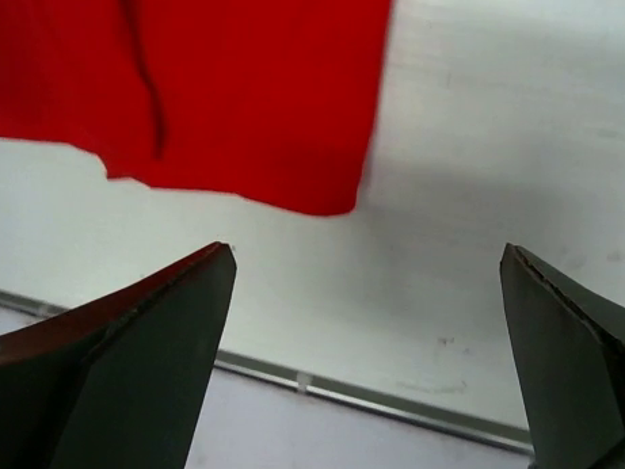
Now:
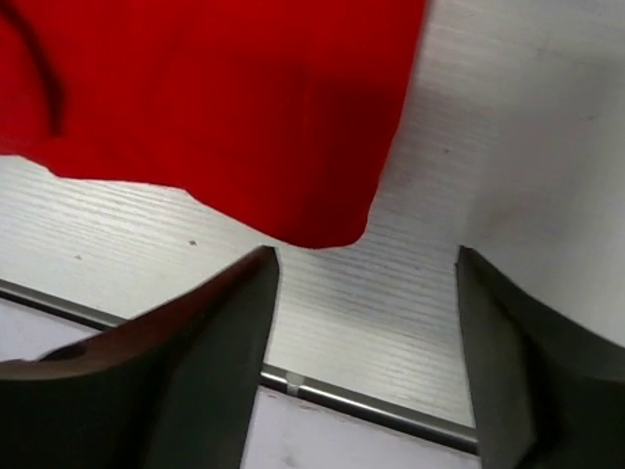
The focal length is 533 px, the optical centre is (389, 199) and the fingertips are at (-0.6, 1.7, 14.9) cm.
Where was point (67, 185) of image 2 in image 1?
[153, 213]
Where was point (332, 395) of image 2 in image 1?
[337, 393]
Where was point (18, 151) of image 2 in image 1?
[129, 174]
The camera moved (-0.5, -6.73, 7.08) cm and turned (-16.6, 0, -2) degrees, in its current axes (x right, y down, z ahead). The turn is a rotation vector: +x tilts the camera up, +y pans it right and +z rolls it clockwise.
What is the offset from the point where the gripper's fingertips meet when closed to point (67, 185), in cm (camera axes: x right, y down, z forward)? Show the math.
Same point in image 1: (153, 213)
Lens distortion: small
With the camera's turn undone = (153, 213) rotated by (16.6, 0, 2) degrees = (147, 46)
Parallax in y = 46 - 185 = -139 px
Pixels from centre = 46 - 199 = -153 px
Depth = (focal length * move down - pixels from centre * move ahead) / parallax = (533 * (-6.73) - (-153) * 7.08) / (-139) = (-3587.09 - (-1083.24)) / (-139) = -2503.85 / (-139) = 18.0 cm
Right of the camera ~ -11.0 cm
Down from the camera ~ -0.5 cm
From the fingertips = (right, down, depth) - fingertips = (-11.0, -0.5, 18.0) - (-0.6, 1.7, 14.9) = (-10.4, -2.2, 3.1) cm
Would the fingertips close on that exact spot? no
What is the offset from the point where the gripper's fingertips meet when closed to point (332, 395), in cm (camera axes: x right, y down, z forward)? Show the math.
Same point in image 1: (337, 393)
Lens distortion: small
With the camera's turn undone = (337, 393) rotated by (16.6, 0, 2) degrees = (336, 229)
Parallax in y = 229 - 395 = -166 px
Pixels from centre = 229 - 199 = 30 px
Depth = (focal length * move down - pixels from centre * move ahead) / parallax = (533 * (-6.73) - 30 * 7.08) / (-166) = (-3587.09 - 212.4) / (-166) = -3799.49 / (-166) = 22.9 cm
Right of the camera = (x - centre x) * depth / focal length = (332 - 389) * 22.9 / 533 = -2.4 cm
Down from the camera = (y - centre y) * depth / focal length = (395 - 199) * 22.9 / 533 = 8.4 cm
From the fingertips = (right, down, depth) - fingertips = (-2.4, 8.4, 22.9) - (-0.6, 1.7, 14.9) = (-1.8, 6.7, 8.0) cm
Would the fingertips close on that exact spot? no
